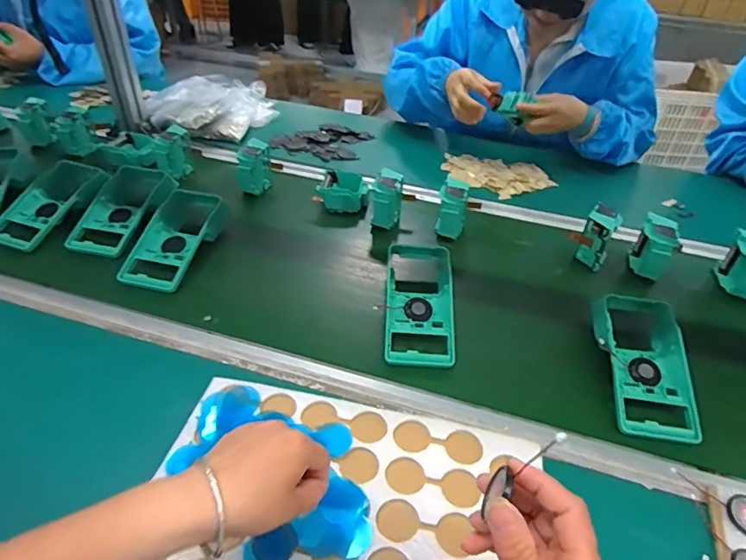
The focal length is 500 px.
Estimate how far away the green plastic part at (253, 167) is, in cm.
84.3
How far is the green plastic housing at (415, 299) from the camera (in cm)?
62.1
